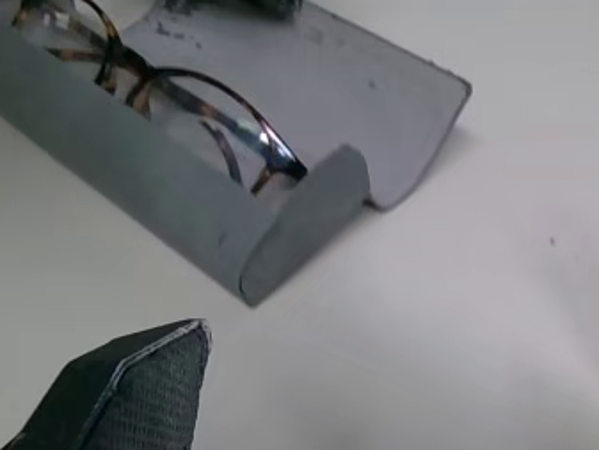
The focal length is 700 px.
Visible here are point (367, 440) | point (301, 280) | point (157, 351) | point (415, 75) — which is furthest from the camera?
point (415, 75)

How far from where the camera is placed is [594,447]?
0.18 metres

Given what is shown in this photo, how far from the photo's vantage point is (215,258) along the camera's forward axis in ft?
0.69

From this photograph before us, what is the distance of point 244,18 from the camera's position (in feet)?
1.01

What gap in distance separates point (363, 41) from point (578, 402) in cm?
16.8

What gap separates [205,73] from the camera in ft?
0.97

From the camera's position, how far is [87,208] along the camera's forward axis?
234mm

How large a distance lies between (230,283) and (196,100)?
0.09m

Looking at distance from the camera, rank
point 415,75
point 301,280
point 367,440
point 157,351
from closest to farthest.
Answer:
point 157,351 < point 367,440 < point 301,280 < point 415,75

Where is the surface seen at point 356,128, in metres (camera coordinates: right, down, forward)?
(0.023, -0.037, 0.275)

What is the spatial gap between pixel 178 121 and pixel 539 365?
0.15m

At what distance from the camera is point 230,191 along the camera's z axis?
20.1 cm

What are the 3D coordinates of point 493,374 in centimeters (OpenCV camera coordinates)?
(5.6, 4.3, 19.4)

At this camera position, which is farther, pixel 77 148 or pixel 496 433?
pixel 77 148

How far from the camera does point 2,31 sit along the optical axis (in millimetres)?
246

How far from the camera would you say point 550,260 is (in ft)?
0.77

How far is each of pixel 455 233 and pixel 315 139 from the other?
67 mm

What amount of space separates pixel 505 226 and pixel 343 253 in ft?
0.20

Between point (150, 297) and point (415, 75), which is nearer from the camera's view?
point (150, 297)

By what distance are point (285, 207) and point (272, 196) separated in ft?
0.14

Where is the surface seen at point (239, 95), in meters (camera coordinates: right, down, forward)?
(-0.023, -0.050, 0.285)

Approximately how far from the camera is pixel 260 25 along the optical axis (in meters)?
0.30

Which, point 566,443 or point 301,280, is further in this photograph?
point 301,280
